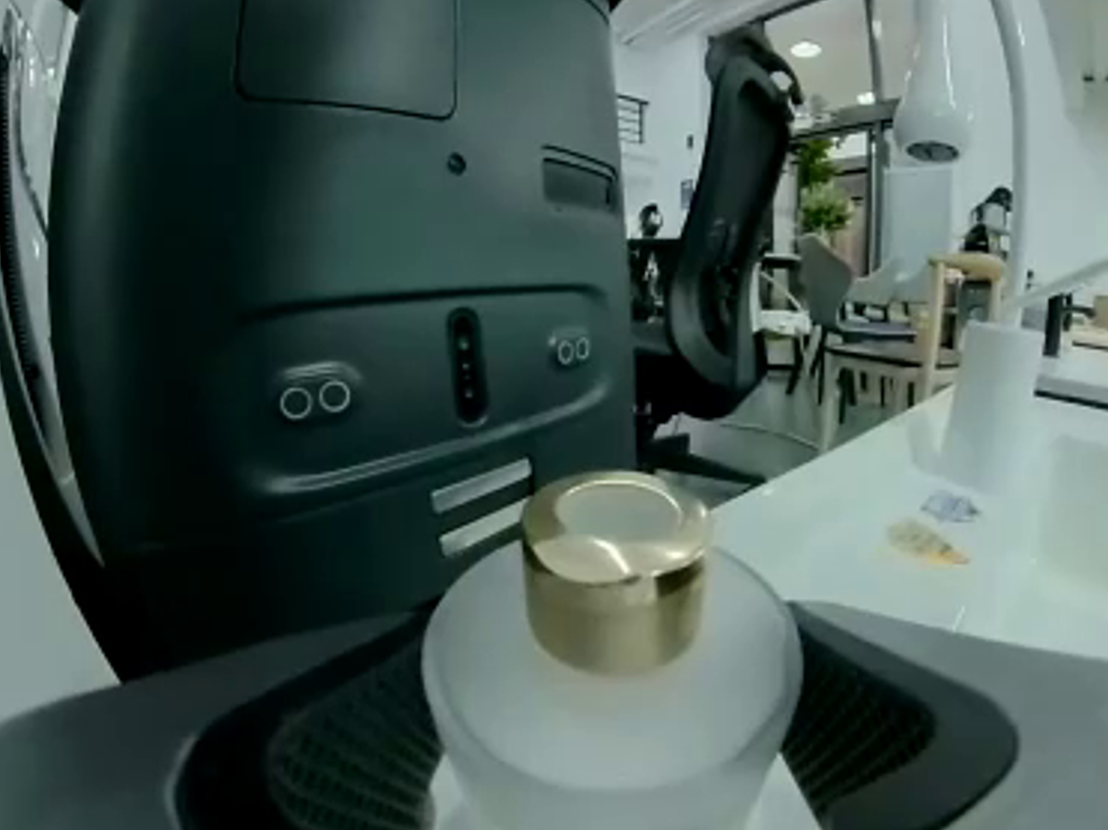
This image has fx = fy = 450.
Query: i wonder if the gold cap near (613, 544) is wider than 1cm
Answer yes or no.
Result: Yes.
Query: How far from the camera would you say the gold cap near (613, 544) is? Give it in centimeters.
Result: 6.1cm.
